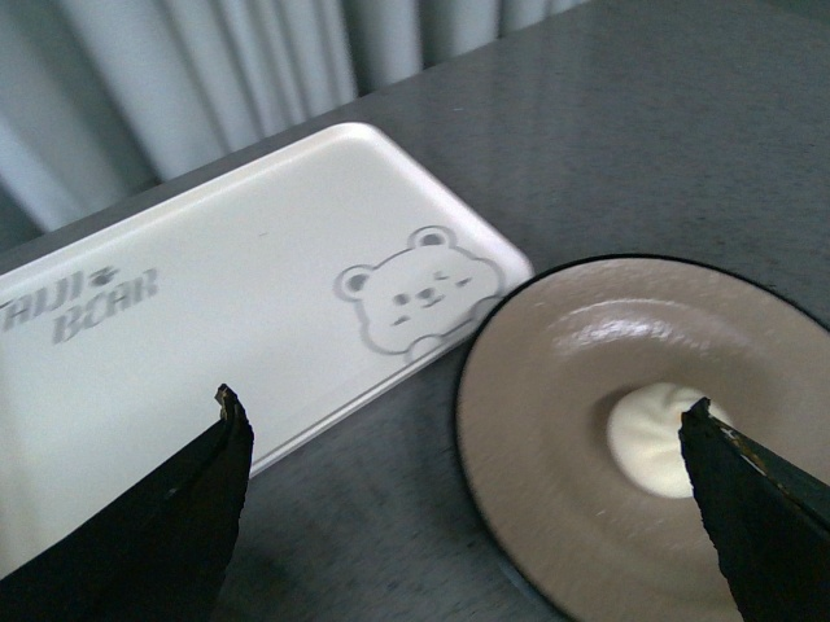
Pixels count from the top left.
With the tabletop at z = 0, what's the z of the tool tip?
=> Approximately 19.7 centimeters.
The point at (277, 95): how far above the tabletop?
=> Approximately 3.7 centimeters.
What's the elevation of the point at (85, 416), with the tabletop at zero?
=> Approximately 0.0 centimeters.
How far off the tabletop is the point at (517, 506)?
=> Approximately 3.9 centimeters.
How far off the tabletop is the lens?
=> Approximately 29.1 centimeters.
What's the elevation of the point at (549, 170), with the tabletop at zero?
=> Approximately 0.0 centimeters.
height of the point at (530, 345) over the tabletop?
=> Approximately 3.7 centimeters.
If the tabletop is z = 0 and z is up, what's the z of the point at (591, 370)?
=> Approximately 2.1 centimeters.
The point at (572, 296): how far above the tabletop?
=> Approximately 4.3 centimeters.
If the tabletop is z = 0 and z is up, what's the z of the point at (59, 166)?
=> Approximately 5.1 centimeters.
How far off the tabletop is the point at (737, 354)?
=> Approximately 2.8 centimeters.
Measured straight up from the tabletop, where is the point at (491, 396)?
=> Approximately 4.2 centimeters.
